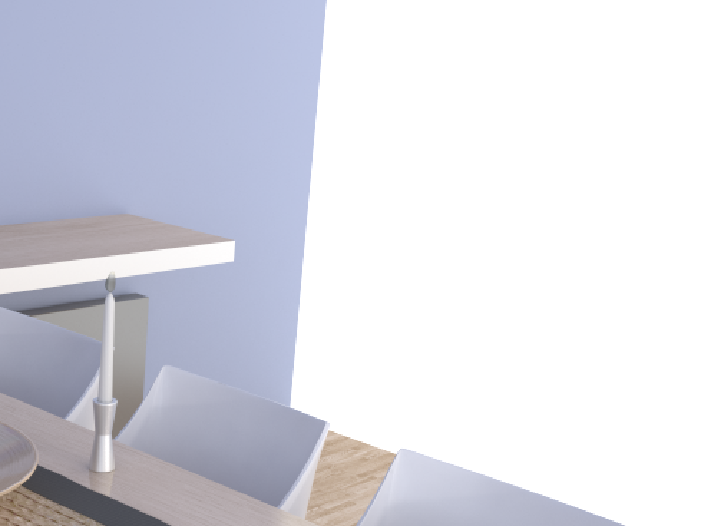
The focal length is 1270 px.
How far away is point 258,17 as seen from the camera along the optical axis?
425cm

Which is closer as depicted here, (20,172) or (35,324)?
(35,324)

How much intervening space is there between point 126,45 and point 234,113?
535 millimetres

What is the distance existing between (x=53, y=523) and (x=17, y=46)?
1.94 meters

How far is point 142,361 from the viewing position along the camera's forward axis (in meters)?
4.01

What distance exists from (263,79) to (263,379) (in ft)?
3.56

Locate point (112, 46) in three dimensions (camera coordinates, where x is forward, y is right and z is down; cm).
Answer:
(378, -70, -64)

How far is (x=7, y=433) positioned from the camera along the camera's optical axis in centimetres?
206

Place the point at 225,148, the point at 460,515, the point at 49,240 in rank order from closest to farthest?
the point at 460,515 → the point at 49,240 → the point at 225,148

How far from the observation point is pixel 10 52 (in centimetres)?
349

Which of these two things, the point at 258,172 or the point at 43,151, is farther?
the point at 258,172

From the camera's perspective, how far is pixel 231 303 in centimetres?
442

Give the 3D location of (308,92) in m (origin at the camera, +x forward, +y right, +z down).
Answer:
(4.52, -0.15, -0.60)

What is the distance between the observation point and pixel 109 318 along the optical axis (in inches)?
82.5

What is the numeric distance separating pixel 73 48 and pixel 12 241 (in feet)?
2.11

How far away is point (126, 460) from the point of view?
2202mm

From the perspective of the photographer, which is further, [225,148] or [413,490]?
[225,148]

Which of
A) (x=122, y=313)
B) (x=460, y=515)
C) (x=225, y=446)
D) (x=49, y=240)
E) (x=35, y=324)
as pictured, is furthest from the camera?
(x=122, y=313)

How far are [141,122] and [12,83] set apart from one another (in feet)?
1.65

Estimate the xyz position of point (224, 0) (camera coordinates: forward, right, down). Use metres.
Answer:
(4.11, -0.40, -0.83)

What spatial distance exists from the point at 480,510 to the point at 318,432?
13.3 inches

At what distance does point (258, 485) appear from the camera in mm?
2436

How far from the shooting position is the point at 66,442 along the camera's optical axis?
226 cm
